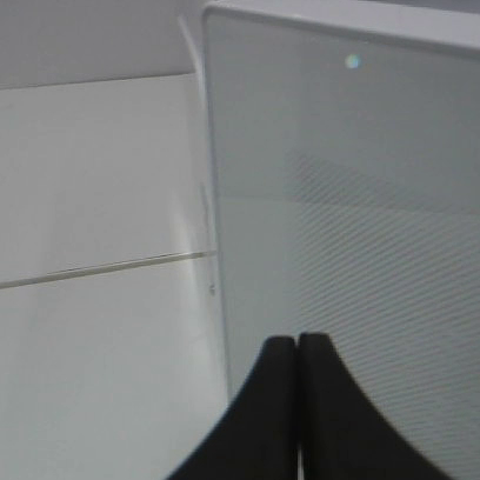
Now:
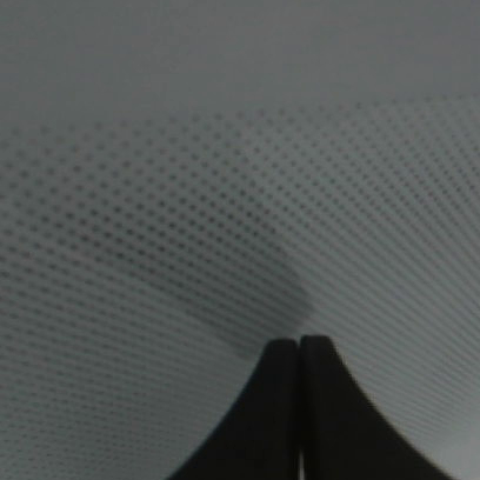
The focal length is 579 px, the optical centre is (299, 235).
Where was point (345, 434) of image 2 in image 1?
on the gripper
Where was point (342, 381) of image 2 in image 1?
on the gripper
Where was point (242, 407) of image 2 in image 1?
on the gripper
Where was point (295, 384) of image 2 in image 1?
on the gripper
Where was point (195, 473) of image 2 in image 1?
on the gripper
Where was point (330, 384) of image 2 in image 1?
on the gripper
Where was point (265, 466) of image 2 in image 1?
on the gripper
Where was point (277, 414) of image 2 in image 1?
on the gripper
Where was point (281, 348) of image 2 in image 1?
on the gripper
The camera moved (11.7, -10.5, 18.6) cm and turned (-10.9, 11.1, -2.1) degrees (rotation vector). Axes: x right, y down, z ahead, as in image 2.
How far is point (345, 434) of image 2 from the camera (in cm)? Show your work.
Match in image 1: it moves with the camera, so can't triangulate
Estimated depth ≈ 8.1 cm
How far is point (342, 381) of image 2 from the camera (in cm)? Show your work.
Match in image 1: it moves with the camera, so can't triangulate
Estimated depth ≈ 9.6 cm
